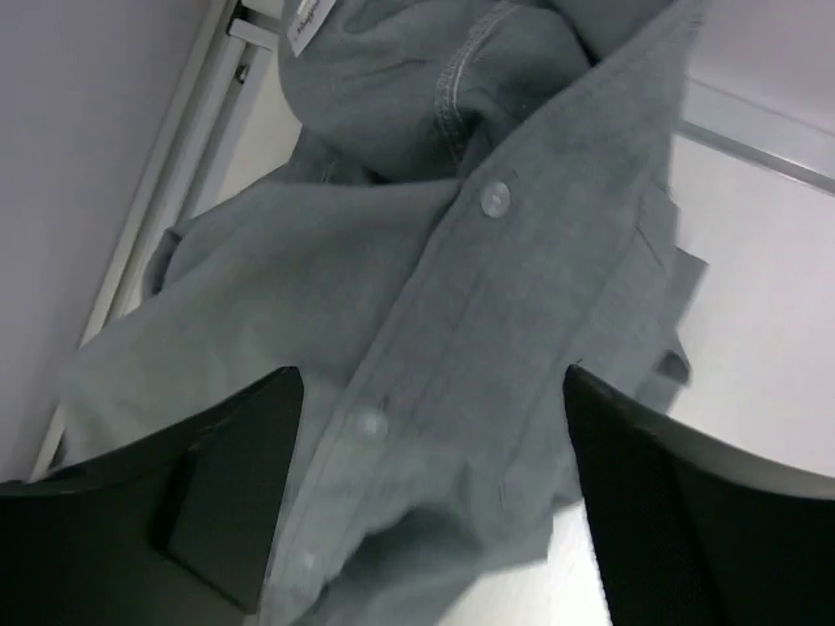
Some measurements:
(1) Please find the distance between the cloth at (431, 496) and the gripper's fingertips. I need it in centimetres. Format: JSON
Solution: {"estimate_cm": 6.2}
